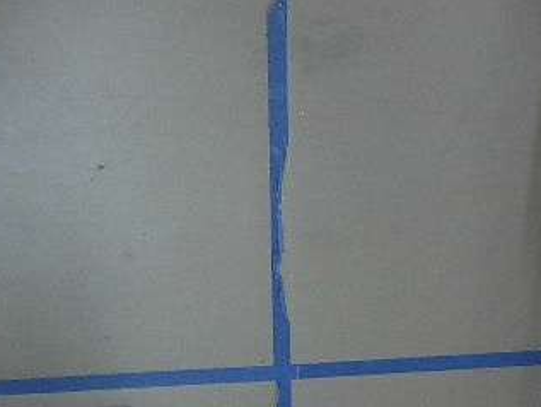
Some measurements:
Input: Looking at this photo, is point (463, 48) or point (191, 389) farther from where the picture was taken?
Output: As for point (463, 48) and point (191, 389), the farther away is point (191, 389).
Input: How far is point (430, 277) from where the picture was taken (meters)? Roughly is fine.
Output: From the lens, point (430, 277) is about 0.44 m away.
Input: Quick one: depth of point (465, 82) (meters)? Roughly is fine.
Output: The range from the camera to point (465, 82) is 0.40 m.
Input: distance from camera to point (151, 176) (meters)? Roughly is fine.
Output: Along the camera's viewing axis, point (151, 176) is 0.41 m out.
Input: For this image, is point (407, 24) less than 0.66 m away from the camera?
Output: Yes
